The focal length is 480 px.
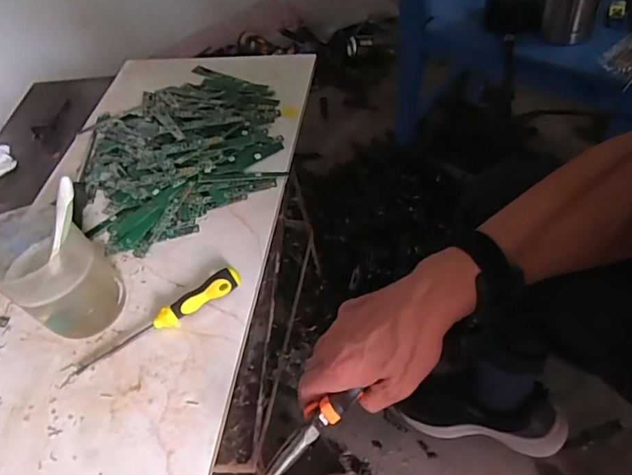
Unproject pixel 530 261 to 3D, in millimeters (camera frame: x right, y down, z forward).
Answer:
(154, 17, 333)

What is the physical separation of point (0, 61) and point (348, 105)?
2.596 feet

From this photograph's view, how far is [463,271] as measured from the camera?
33.2 centimetres

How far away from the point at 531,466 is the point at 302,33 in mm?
1131

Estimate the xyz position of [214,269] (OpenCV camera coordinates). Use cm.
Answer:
(-10.0, 3.2, 47.9)

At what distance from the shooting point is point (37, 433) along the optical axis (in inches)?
15.70

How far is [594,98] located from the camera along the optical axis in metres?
0.617

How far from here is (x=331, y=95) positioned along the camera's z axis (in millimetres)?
1174

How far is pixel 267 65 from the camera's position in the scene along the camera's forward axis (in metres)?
0.673

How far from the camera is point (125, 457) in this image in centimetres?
37.6

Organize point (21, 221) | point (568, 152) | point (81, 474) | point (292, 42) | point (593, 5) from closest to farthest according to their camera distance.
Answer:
point (81, 474) < point (21, 221) < point (593, 5) < point (568, 152) < point (292, 42)

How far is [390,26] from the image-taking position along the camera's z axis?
4.034ft

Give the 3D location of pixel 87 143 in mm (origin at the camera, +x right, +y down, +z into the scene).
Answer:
(-280, -115, 612)

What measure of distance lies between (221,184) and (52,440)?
28.5 cm

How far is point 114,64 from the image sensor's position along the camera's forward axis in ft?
4.143

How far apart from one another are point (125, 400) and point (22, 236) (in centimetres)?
16.1

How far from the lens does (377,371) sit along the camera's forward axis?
33.3cm

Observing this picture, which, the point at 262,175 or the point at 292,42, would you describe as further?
the point at 292,42

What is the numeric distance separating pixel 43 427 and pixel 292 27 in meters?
1.151

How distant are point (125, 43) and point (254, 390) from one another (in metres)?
1.124

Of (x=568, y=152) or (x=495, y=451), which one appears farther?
(x=568, y=152)

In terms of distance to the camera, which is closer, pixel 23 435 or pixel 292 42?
pixel 23 435

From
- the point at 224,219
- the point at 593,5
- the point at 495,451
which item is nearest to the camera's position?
the point at 224,219
